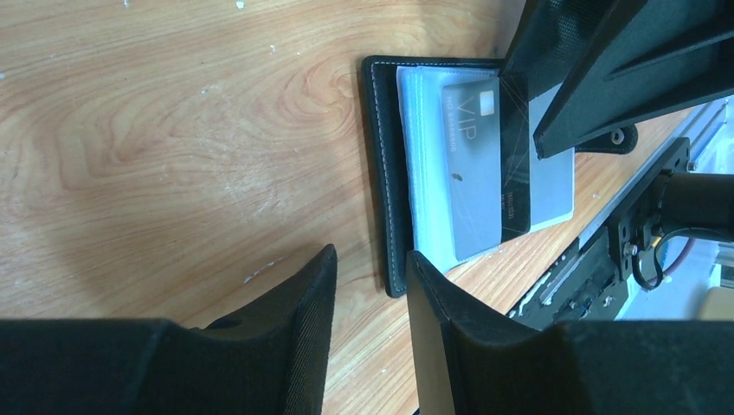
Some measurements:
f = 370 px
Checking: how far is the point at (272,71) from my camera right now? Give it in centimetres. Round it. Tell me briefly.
Its depth is about 13 cm.
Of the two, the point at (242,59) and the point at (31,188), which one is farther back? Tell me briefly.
The point at (242,59) lies farther out.
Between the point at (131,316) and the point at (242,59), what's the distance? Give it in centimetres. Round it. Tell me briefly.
Approximately 9 cm.
